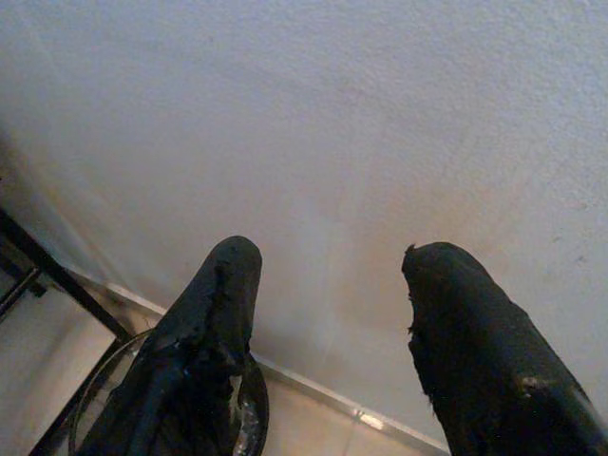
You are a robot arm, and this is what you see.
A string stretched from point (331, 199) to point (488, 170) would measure 9.6 cm.
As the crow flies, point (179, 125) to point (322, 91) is 11.7 cm.
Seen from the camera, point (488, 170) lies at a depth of 17.4 cm.
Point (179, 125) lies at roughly 25.5 cm from the camera.
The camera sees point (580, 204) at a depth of 16.6 cm.
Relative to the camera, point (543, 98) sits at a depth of 14.0 cm.
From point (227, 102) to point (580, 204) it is 18.3 cm.
